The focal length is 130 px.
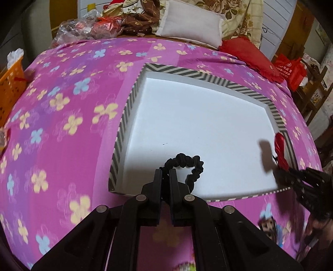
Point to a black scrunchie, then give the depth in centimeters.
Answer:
(192, 164), 15.6 centimeters

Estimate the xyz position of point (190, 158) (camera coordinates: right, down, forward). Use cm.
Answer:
(3.0, 2.3, 15.7)

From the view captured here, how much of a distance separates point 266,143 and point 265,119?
0.276ft

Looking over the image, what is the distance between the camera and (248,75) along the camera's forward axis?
0.387 meters

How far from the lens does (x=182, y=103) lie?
8.56 inches

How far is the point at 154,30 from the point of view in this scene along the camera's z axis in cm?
53.6

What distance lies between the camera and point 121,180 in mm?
139

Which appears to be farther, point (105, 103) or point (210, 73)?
point (210, 73)

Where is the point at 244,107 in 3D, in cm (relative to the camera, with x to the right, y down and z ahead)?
(18.0, -7.6, 25.2)

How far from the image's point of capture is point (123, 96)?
0.689 ft

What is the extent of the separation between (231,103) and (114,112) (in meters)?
0.235

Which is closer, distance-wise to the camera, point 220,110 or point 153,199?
point 153,199

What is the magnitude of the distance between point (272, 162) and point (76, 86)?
1.384 feet

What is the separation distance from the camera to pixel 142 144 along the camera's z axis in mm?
168

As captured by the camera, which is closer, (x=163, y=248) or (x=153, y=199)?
(x=153, y=199)

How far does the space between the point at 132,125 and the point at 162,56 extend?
22.4 centimetres

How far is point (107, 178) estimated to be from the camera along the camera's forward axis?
0.139 meters

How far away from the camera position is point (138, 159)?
6.19 inches
